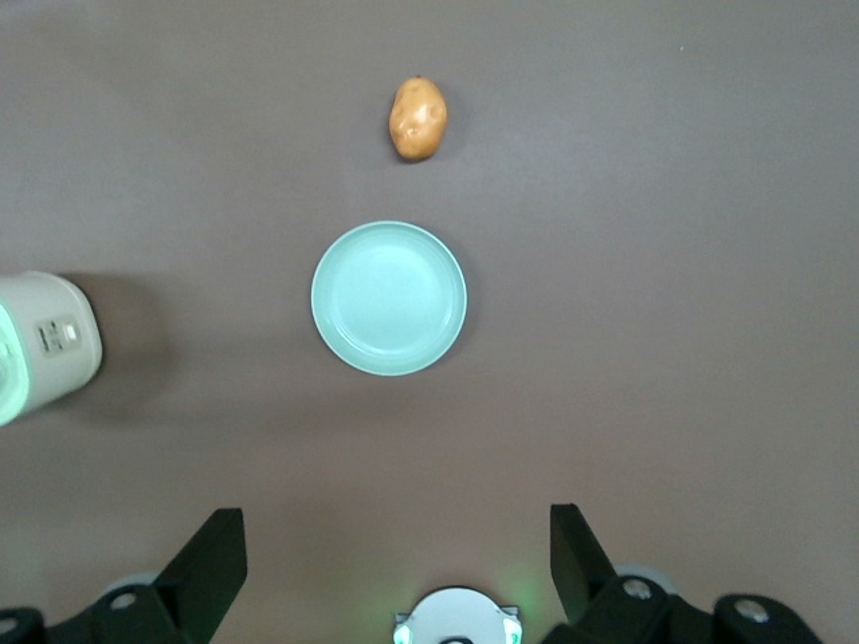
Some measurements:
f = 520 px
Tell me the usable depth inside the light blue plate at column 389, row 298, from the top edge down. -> about 1.6 cm
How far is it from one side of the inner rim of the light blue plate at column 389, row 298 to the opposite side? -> about 18.3 cm
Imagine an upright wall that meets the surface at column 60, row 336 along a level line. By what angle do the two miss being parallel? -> about 2 deg
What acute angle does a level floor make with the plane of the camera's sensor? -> about 10 deg
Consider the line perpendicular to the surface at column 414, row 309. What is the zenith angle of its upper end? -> about 0 deg
